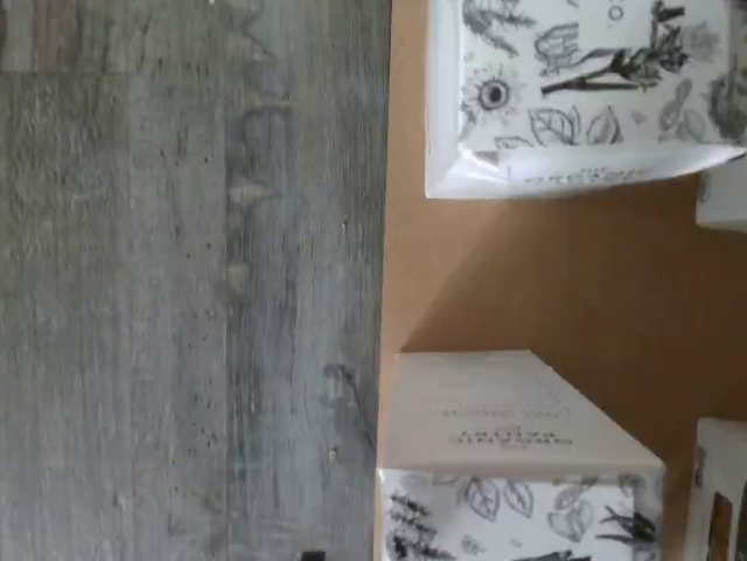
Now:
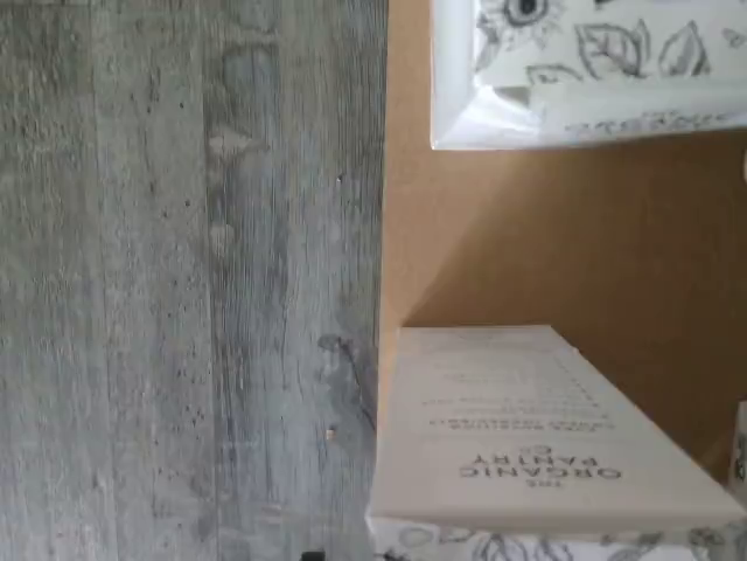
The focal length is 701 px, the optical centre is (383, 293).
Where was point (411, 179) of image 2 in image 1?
[408, 223]
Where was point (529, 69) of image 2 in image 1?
[496, 139]
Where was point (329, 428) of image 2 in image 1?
[332, 449]
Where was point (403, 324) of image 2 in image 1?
[401, 350]
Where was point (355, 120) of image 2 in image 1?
[358, 173]
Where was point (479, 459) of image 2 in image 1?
[463, 433]
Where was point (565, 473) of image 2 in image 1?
[529, 441]
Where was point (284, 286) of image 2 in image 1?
[293, 320]
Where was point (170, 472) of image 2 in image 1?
[186, 491]
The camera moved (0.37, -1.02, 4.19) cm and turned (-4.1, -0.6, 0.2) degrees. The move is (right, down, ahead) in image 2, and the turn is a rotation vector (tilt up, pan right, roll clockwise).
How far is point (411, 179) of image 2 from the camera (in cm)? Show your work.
Match in image 1: (408, 223)
Lens distortion: small
Without the rotation = (408, 223) rotated by (4.1, 0.6, -0.2) degrees = (415, 172)
Shift in y = 172 - 179 = -7 px, too small to triangulate
Estimated depth ~ 29.4 cm
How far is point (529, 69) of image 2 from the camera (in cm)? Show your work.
Match in image 1: (496, 139)
Lens distortion: small
Without the rotation = (496, 139) rotated by (4.1, 0.6, -0.2) degrees = (505, 85)
Shift in x = 505 - 529 = -24 px
Pixels from centre = 505 - 383 = 122 px
Depth = (focal length * move right - pixels from centre * move ahead) / shift = (701 * 0.37 - 122 * 4.19) / (-24) = (259.37 - 511.18) / (-24) = -251.81 / (-24) = 10.5 cm
